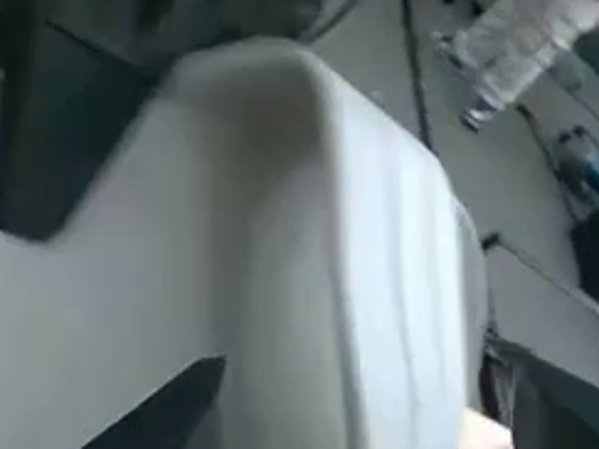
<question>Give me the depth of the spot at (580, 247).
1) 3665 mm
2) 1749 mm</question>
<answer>1</answer>
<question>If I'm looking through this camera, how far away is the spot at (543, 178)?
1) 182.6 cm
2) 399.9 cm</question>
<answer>2</answer>
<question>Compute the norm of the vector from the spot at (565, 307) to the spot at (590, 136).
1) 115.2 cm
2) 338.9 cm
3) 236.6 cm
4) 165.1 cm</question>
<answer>4</answer>
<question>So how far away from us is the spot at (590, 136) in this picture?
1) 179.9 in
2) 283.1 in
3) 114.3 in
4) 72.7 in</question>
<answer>1</answer>
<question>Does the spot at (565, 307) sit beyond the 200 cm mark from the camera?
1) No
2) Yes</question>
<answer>2</answer>
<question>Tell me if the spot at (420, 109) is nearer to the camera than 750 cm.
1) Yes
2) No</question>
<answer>1</answer>
